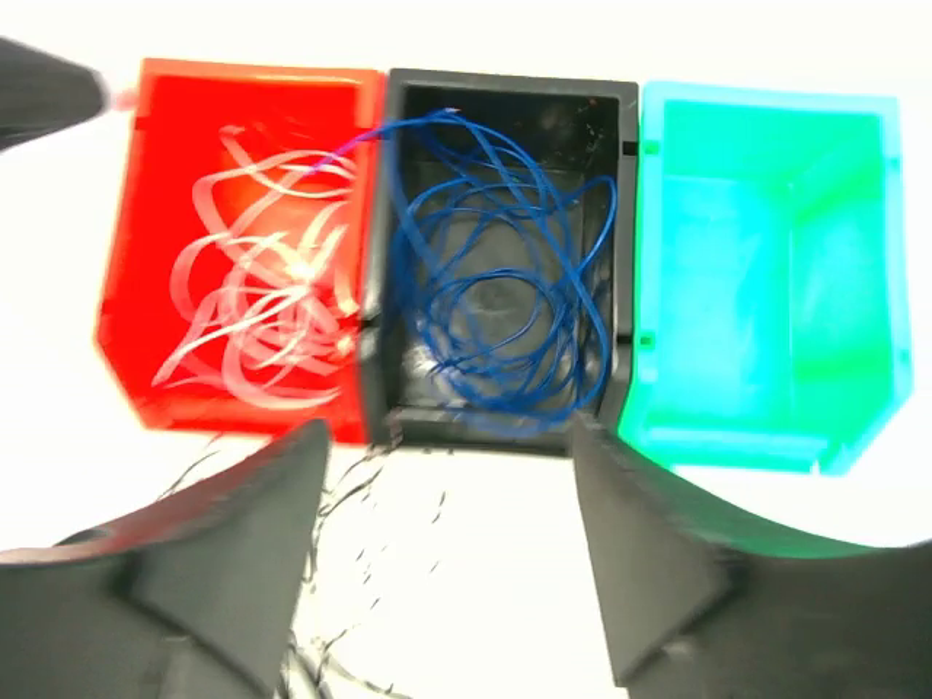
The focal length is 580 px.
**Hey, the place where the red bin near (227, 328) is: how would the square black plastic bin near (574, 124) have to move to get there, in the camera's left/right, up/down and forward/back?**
left: 180mm, then down: 99mm, then forward: 25mm

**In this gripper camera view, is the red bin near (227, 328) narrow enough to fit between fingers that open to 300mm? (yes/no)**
yes

